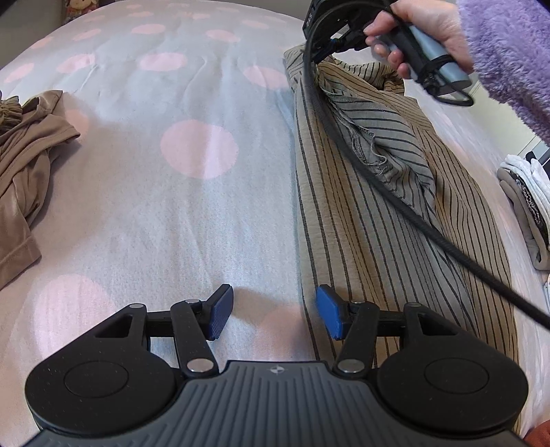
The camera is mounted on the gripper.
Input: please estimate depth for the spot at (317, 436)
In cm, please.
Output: 3.8 centimeters
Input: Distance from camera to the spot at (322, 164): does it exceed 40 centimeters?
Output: No
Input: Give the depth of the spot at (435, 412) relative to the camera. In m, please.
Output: 0.037 meters
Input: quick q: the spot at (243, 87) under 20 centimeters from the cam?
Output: No
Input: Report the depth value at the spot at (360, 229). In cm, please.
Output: 21.3 centimeters
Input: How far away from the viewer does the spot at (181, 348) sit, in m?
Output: 0.066 meters
